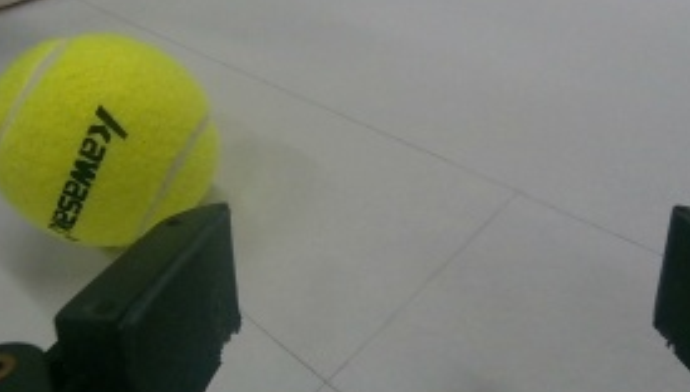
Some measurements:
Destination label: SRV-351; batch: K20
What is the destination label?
SRV-351
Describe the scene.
A bright yellow-green tennis ball with dark lettering rests on a pale grey surface marked with thin lines. Two dark gripper jaws reach in from the left and right, held wide apart with nothing between them.
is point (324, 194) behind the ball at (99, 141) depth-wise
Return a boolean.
True
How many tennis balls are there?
There is one tennis ball.
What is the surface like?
Pale grey with thin dark lines
